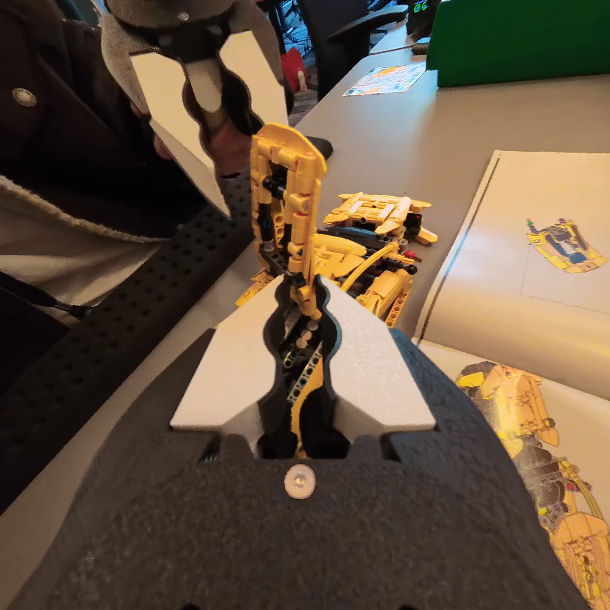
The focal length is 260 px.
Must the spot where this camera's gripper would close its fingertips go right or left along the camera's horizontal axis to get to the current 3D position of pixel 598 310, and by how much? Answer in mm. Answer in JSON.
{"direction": "right", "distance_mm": 184}

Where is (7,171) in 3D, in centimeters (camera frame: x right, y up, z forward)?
(-30.0, 13.5, 25.8)

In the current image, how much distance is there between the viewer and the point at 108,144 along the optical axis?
294mm

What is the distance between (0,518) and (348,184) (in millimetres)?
489

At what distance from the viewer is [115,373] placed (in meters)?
0.259

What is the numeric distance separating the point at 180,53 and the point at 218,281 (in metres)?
0.202

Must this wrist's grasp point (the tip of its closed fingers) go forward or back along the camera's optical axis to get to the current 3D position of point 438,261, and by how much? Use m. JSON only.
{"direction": "forward", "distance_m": 0.088}

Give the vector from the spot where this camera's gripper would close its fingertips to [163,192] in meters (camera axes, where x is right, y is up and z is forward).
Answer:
(-0.197, 0.143, 0.207)

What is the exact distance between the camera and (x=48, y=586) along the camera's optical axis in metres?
0.041

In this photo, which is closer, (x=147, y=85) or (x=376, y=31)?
(x=147, y=85)

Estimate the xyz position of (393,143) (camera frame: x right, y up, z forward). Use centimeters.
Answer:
(13.1, 23.7, 37.6)

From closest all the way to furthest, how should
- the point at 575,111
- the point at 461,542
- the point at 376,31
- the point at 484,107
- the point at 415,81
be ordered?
1. the point at 461,542
2. the point at 575,111
3. the point at 484,107
4. the point at 415,81
5. the point at 376,31

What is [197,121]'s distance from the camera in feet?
0.452

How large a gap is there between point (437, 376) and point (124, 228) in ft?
1.312

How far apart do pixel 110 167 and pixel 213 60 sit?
8.67 inches

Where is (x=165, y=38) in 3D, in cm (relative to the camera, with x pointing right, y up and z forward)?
(-7.9, 15.2, 14.6)

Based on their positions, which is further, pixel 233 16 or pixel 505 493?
pixel 233 16

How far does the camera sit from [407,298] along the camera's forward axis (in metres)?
0.228

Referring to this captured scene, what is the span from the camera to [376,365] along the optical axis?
8.0cm

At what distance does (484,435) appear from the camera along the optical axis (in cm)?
6.1

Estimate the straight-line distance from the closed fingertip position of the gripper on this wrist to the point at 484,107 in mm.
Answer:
420

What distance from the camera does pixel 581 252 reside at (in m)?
0.199

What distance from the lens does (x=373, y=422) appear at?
6.4cm

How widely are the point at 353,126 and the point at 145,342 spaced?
464mm

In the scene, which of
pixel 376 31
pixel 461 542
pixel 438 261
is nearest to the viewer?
pixel 461 542

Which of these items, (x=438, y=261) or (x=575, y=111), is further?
(x=575, y=111)

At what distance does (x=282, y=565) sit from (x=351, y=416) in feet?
0.111
